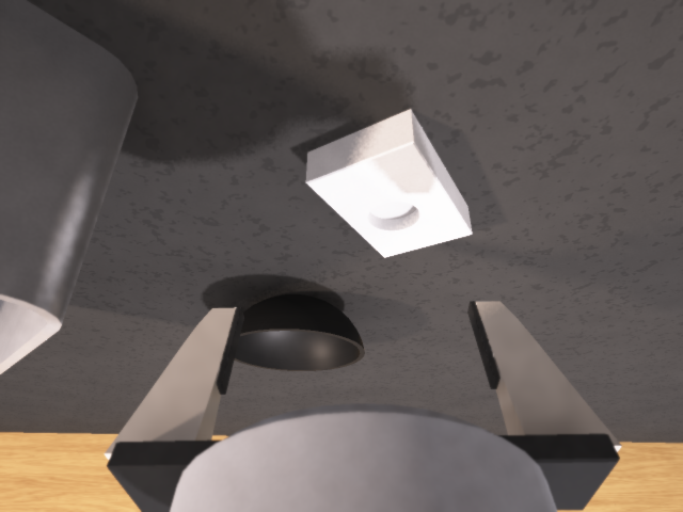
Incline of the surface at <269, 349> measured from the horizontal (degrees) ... 63°
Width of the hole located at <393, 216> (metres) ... 0.020 m
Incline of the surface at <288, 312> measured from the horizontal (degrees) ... 63°
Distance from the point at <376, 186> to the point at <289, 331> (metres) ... 0.175 m
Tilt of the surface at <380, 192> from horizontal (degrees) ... 0°
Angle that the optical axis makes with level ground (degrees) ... 29°
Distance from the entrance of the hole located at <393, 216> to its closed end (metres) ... 0.006 m
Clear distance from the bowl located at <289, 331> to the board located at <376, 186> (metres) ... 0.061 m
